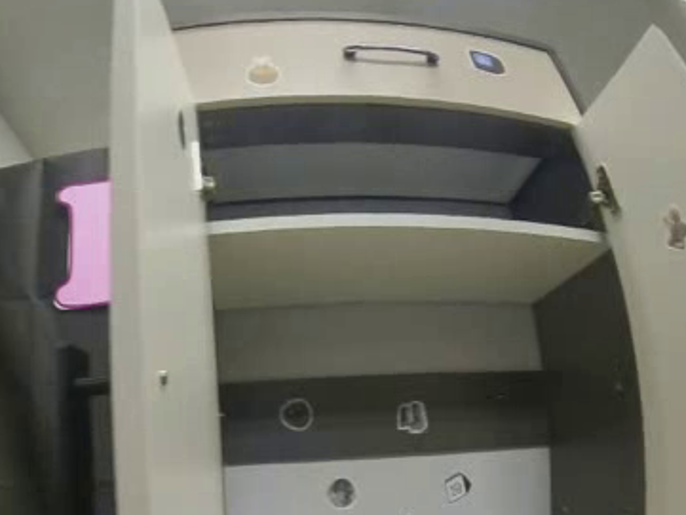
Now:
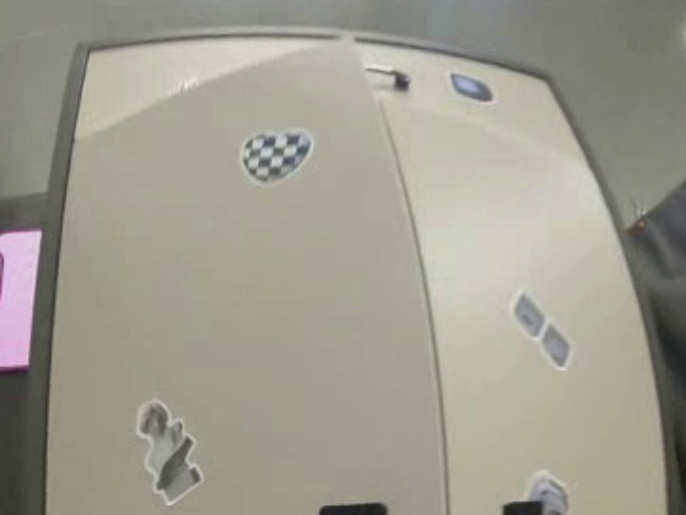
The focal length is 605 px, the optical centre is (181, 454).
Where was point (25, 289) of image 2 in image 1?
[99, 234]
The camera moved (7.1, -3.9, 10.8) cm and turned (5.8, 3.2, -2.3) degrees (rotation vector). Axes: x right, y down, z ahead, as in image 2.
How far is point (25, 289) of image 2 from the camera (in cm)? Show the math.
In image 1: (99, 234)
Lens distortion: too large to triangulate
Estimated depth ≈ 111.6 cm
